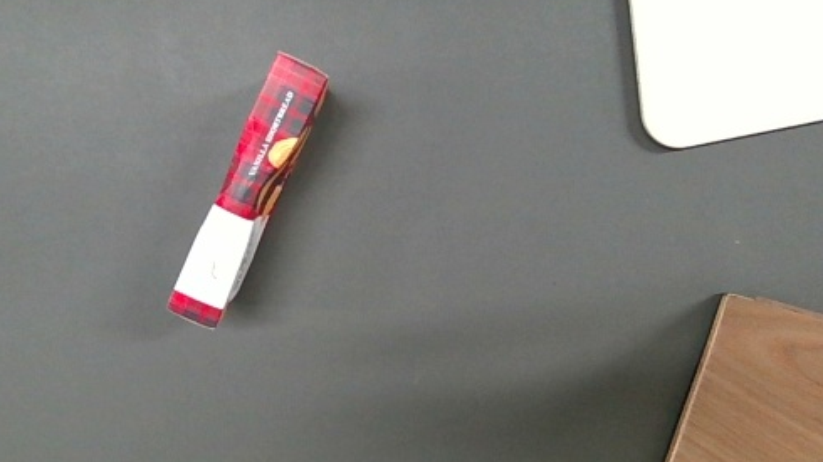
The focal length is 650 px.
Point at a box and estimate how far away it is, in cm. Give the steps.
Location: (251, 189)
Edge pixels: (190, 321), (306, 64)
Size in the image = sqrt((306 - 190)^2 + (321 - 64)^2) = 282 px
Actual size: about 21.2 cm
Distance = focal length * actual size / size in the image = 650 * 21.2 / 282 = 48.9 cm
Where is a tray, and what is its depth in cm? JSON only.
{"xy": [743, 4], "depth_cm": 55.2}
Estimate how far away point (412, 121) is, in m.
0.572
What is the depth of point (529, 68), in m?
0.564
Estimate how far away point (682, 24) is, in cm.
55.5
